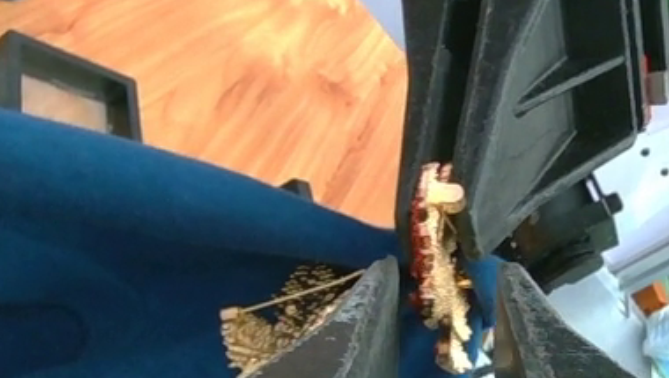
Which of these is closer to the viewer: point [659, 181] or point [465, 160]? -> I'd say point [465, 160].
Pick the nearer of point [595, 136] and point [125, 88]. -> Looks like point [595, 136].
Tell me how far it is between point [465, 160] and point [620, 173]. Give it in metres. -> About 0.361 meters.
Give me the depth of point [576, 18]. Give it in metres. -> Its depth is about 0.193 meters.
How far is point [659, 181] away from point [595, 136], in metres? -> 0.306 meters or so.
What is the distance between the camera and point [6, 245], in metres? -> That's 0.222 meters.
Any idea how far point [576, 18] is from point [125, 88], in metres? -> roughly 0.288 meters
